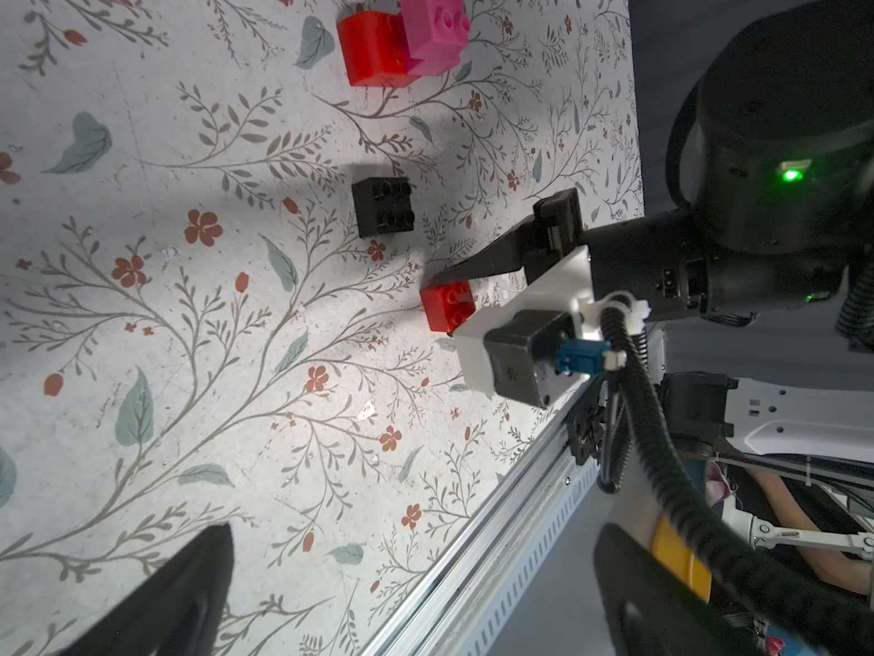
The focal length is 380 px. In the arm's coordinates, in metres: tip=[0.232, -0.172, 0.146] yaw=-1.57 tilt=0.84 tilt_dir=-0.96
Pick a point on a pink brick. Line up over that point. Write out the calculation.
Pink brick: pixel (440, 32)
Where the gripper would land: (233, 430)
Gap right in the picture: about 0.092 m
Gap up in the picture: about 0.200 m
Picture right, in the arm's axes = (cos(yaw), sin(yaw)) = (cos(-1.57), sin(-1.57)) = (0.001, -1.000)
Picture up, in the arm's axes = (-sin(yaw), cos(yaw)) = (1.000, 0.001)
Move = gap right * picture right + gap up * picture up = 0.092 * (0.001, -1.000) + 0.200 * (1.000, 0.001) = (0.200, -0.092) m
Goal = tip + move = (0.232, -0.172) + (0.200, -0.092) = (0.432, -0.264) m
Length of the move = sqrt(0.200^2 + (-0.092)^2) = 0.220 m
Lined up to begin with (within 0.02 m)? 0.220 >= 0.02, so no
